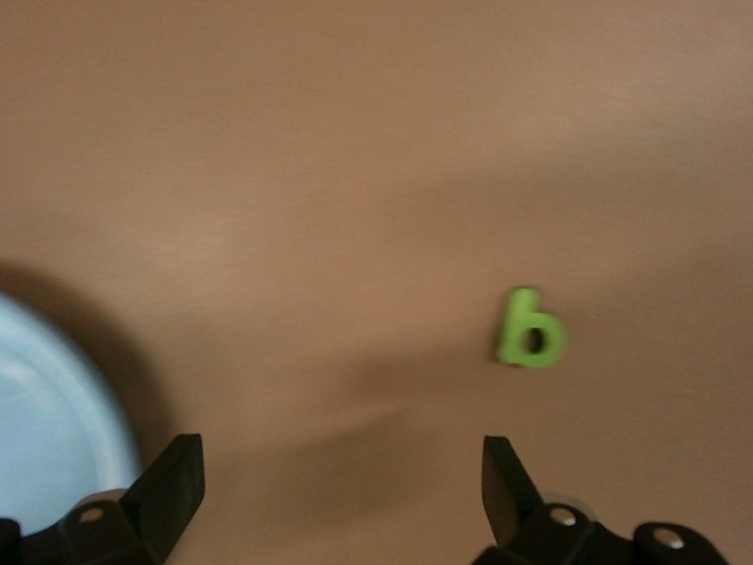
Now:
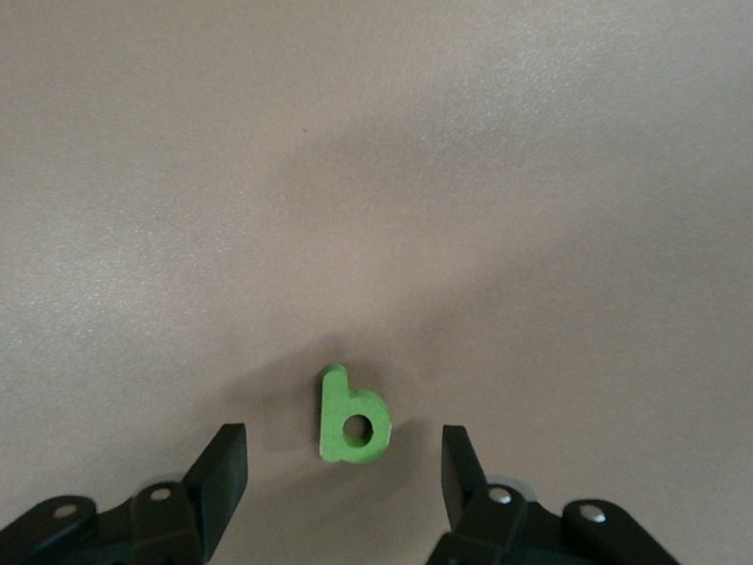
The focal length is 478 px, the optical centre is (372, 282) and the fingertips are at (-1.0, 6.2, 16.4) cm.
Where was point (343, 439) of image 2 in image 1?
[521, 345]
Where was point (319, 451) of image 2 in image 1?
[498, 353]
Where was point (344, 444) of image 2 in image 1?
[522, 349]
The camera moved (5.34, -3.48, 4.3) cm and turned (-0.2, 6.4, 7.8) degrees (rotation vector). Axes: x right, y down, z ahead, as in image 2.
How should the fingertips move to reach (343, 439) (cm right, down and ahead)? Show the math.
Same point in image 1: (521, 345)
Lens distortion: small
With the camera's turn undone = (521, 345) rotated by (0.2, -6.4, -7.8) degrees = (471, 325)
Parallax in x = 471 - 343 = 128 px
Pixels from centre = 471 - 372 = 99 px
Depth = (focal length * move right - pixels from centre * move ahead) / parallax = (478 * 5.34 - 99 * 4.3) / 128 = (2552.52 - 425.7) / 128 = 2126.82 / 128 = 16.6 cm
Right of the camera = (x - centre x) * depth / focal length = (343 - 372) * 16.6 / 478 = -1.0 cm
Down from the camera = (y - centre y) * depth / focal length = (439 - 282) * 16.6 / 478 = 5.5 cm
Offset = (right, down, depth) - fingertips = (-1.0, 5.5, 16.6) - (-1.0, 6.2, 16.4) = (0.0, -0.7, 0.2) cm
Between the fingers? yes
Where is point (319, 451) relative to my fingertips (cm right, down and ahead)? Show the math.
Same point in image 1: (498, 353)
Lens distortion: small
With the camera's turn undone = (498, 353) rotated by (0.2, -6.4, -7.8) degrees = (450, 336)
Parallax in x = 450 - 319 = 131 px
Pixels from centre = 450 - 372 = 78 px
Depth = (focal length * move right - pixels from centre * move ahead) / parallax = (478 * 5.34 - 78 * 4.3) / 131 = (2552.52 - 335.4) / 131 = 2217.12 / 131 = 16.9 cm
Right of the camera = (x - centre x) * depth / focal length = (319 - 372) * 16.9 / 478 = -1.9 cm
Down from the camera = (y - centre y) * depth / focal length = (451 - 282) * 16.9 / 478 = 6.0 cm
Offset = (right, down, depth) - fingertips = (-1.9, 6.0, 16.9) - (-1.0, 6.2, 16.4) = (-0.9, -0.2, 0.5) cm
Between the fingers? yes
